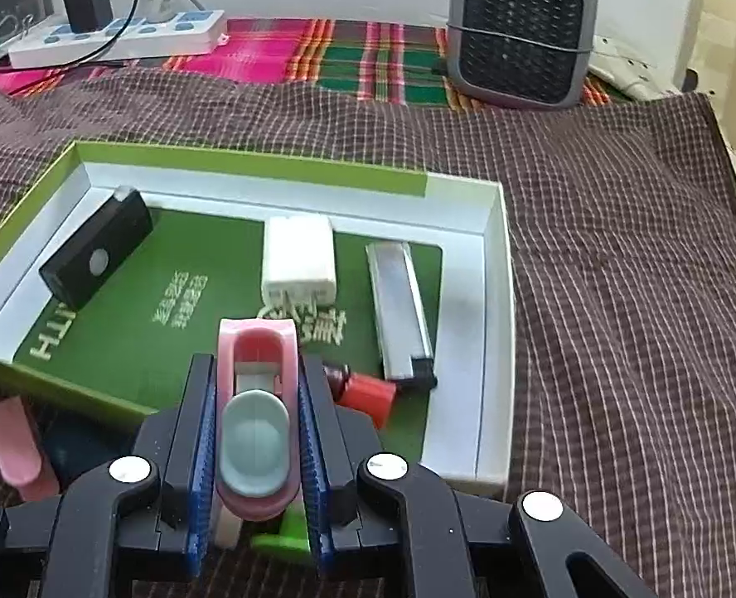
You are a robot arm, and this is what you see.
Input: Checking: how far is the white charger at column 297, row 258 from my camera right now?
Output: It's 0.222 m away.
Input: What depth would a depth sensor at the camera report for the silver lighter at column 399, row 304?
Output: Estimated at 0.223 m.
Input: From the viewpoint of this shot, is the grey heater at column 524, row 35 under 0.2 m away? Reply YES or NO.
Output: NO
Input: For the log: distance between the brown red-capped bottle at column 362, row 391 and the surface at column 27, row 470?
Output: Somewhere around 0.125 m.
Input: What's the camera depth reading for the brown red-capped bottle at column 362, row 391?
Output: Around 0.174 m.
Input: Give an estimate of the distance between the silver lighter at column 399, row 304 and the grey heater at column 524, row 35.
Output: That's roughly 0.253 m.
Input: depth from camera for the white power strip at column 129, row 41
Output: Around 0.423 m.
